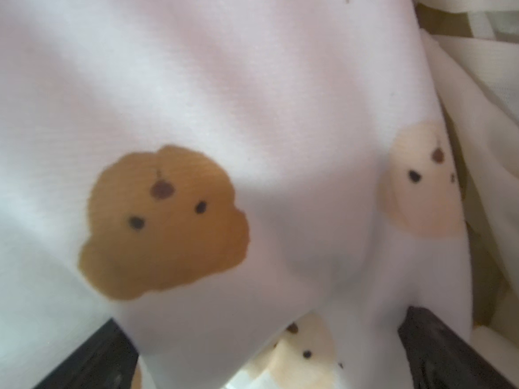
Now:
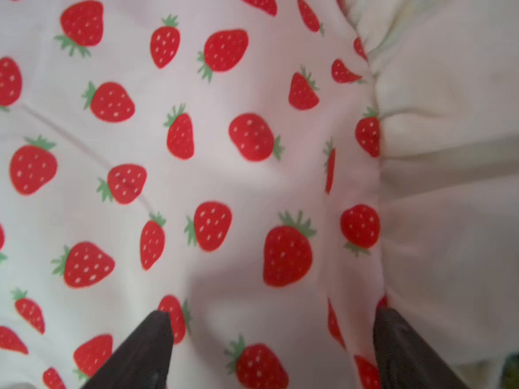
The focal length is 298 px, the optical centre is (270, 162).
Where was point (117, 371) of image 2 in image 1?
on the gripper
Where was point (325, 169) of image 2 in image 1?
moved
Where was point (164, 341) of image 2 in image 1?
on the gripper
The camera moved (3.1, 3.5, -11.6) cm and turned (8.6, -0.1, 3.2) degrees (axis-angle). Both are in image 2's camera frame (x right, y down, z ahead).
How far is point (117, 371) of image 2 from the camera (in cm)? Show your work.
Same point in image 1: it moves with the camera, so can't triangulate
Depth: about 6.9 cm
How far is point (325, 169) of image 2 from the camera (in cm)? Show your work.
Same point in image 1: it moved, so can't triangulate
Depth: about 10.1 cm
